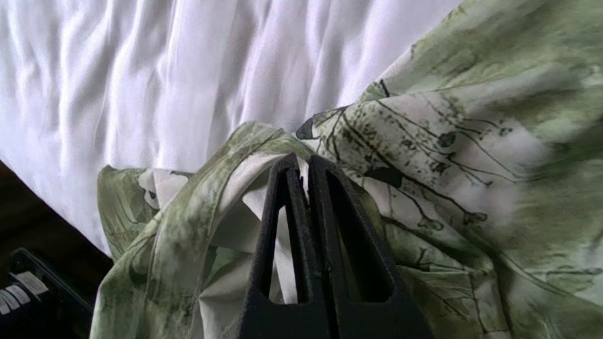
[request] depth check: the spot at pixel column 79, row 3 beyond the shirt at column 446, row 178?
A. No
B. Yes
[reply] B
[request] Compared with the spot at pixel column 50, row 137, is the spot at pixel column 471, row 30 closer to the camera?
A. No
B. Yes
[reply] B
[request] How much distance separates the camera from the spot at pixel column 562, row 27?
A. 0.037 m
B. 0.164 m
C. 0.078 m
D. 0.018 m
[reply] B
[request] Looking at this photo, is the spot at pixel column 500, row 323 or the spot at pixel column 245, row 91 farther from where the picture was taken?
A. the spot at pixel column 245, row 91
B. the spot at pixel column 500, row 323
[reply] A
